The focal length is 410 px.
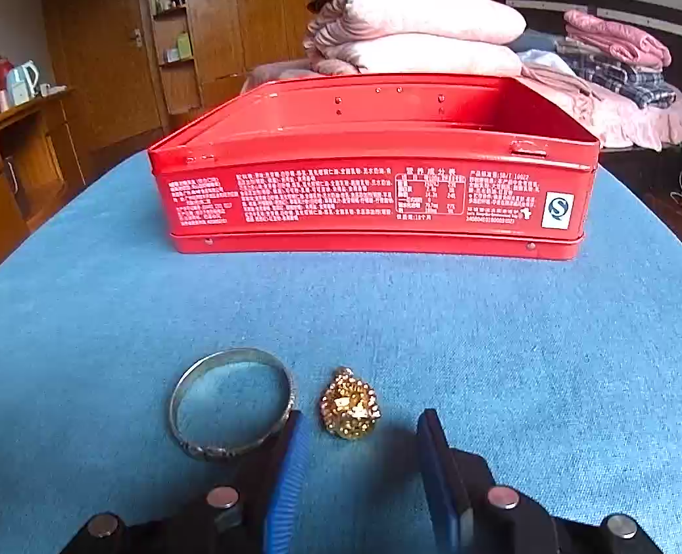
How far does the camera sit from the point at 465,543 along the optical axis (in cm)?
6.1

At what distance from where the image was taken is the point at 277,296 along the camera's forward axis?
0.19 meters

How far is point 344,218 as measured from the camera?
0.21 meters

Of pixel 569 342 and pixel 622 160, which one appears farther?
pixel 622 160

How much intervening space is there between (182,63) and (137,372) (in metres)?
3.62

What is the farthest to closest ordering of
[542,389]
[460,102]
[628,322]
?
[460,102] > [628,322] > [542,389]

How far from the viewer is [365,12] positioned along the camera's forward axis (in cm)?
95.6

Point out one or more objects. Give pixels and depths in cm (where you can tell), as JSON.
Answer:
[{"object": "bed", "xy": [625, 111], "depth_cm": 116.5}, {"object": "gold ornament", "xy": [350, 405], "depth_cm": 12.9}, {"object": "red tin box", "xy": [375, 203], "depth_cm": 20.0}, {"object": "silver bangle", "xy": [231, 404]}]

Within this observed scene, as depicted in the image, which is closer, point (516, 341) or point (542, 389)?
point (542, 389)

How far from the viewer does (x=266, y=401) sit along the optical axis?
5.56 inches

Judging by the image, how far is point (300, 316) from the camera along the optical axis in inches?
7.00

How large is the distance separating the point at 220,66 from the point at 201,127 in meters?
3.29

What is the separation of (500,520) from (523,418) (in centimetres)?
6.9

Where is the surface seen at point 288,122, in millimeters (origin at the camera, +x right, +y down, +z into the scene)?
(-56, -164, 402)

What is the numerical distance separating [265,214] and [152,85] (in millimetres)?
3874

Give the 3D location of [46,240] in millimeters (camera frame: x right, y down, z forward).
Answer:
(-280, -44, 309)

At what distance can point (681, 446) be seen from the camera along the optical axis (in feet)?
0.32

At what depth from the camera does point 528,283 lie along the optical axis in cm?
18.2
